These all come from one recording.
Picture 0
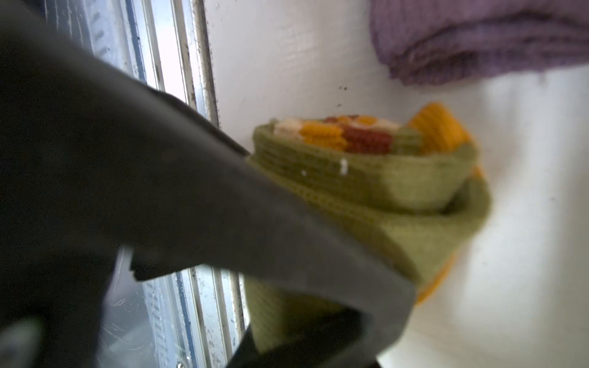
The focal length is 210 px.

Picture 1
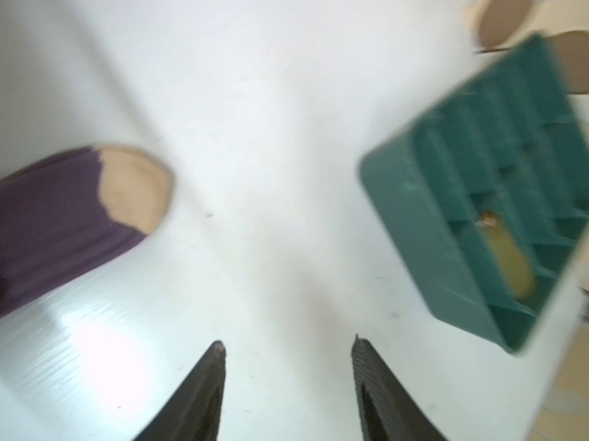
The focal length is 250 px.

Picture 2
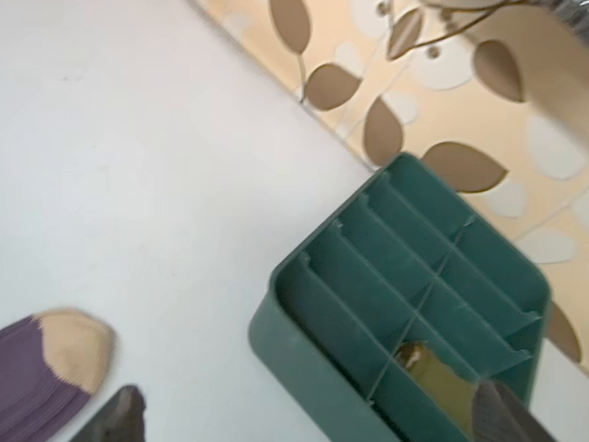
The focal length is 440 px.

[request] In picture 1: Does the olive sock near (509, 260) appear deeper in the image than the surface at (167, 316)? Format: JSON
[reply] {"estimate": true}
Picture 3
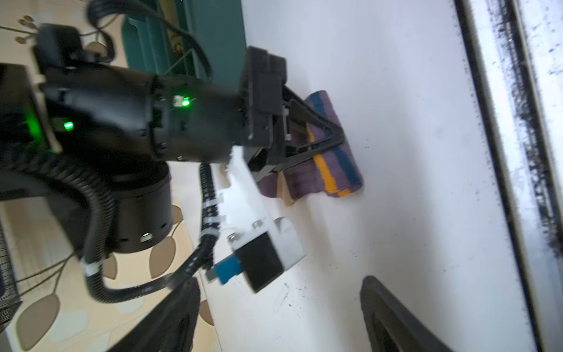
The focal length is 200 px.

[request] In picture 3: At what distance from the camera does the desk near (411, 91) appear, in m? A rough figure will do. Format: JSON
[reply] {"estimate_m": 0.16}
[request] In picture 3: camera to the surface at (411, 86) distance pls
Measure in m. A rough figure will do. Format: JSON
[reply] {"estimate_m": 0.16}
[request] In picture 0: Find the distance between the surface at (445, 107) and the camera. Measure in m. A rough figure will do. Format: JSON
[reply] {"estimate_m": 0.07}
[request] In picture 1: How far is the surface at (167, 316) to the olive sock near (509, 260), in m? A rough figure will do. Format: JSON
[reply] {"estimate_m": 0.35}
